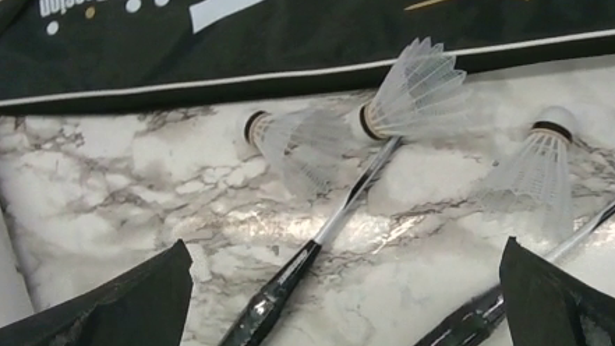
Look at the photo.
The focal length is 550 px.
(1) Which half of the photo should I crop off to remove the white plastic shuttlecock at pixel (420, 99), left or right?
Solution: Right.
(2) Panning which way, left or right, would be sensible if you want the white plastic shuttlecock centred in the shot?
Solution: Right.
